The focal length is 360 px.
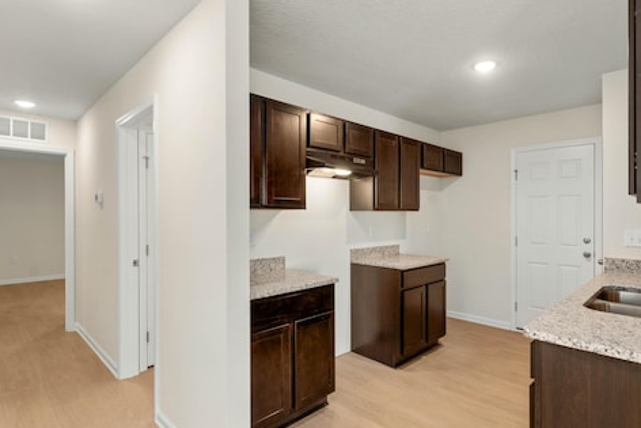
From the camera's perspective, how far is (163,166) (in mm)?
2387

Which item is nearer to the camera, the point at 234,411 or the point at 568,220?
the point at 234,411

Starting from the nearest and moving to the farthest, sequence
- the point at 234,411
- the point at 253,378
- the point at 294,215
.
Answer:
1. the point at 234,411
2. the point at 253,378
3. the point at 294,215

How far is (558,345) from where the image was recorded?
3.88ft

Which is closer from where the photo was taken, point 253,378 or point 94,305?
point 253,378

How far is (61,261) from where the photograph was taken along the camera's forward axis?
8209mm

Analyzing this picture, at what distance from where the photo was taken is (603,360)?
1.08 meters

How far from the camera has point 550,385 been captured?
1.20 meters

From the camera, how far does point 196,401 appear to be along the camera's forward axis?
2056 millimetres

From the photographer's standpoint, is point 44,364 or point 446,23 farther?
point 44,364

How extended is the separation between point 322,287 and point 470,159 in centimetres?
293

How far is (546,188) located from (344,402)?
310 cm

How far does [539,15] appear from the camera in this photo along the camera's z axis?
1899 millimetres

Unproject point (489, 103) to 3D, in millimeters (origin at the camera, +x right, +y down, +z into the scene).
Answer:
(1749, -1130, 3501)

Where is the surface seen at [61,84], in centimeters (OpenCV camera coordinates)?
(-215, -109, 335)

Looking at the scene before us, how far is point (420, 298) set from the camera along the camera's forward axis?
10.8ft

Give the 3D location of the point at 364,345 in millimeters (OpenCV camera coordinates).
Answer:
(444, 1274, 3411)

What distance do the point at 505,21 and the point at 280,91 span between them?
1777mm

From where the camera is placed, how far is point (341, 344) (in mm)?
3488

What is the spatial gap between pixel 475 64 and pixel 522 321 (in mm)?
2935

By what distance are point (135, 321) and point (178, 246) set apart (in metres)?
1.42

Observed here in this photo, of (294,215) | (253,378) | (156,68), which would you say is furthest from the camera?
(294,215)

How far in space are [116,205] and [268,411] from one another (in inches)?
82.7
